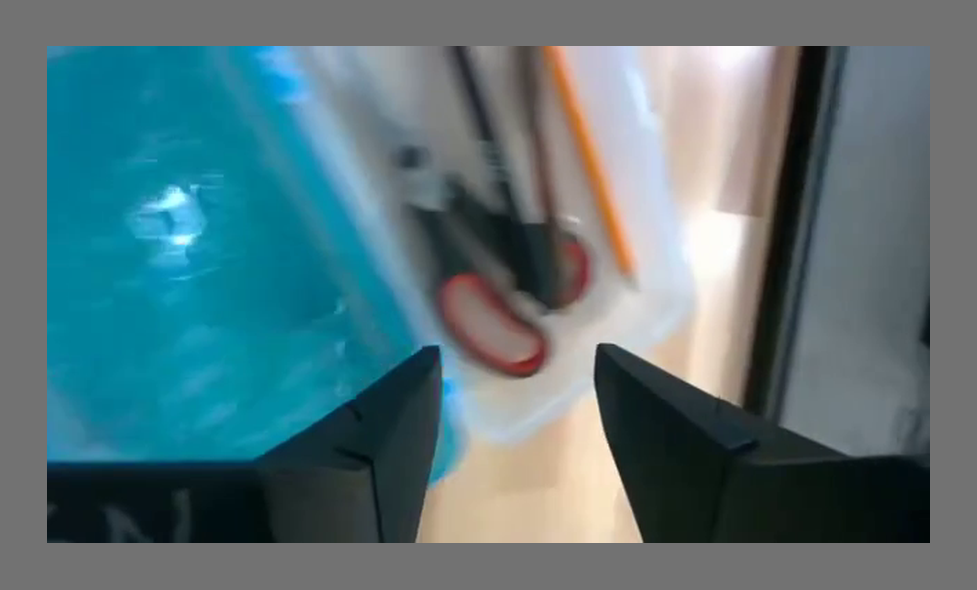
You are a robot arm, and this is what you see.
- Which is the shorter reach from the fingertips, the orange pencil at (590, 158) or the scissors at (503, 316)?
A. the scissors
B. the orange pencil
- A
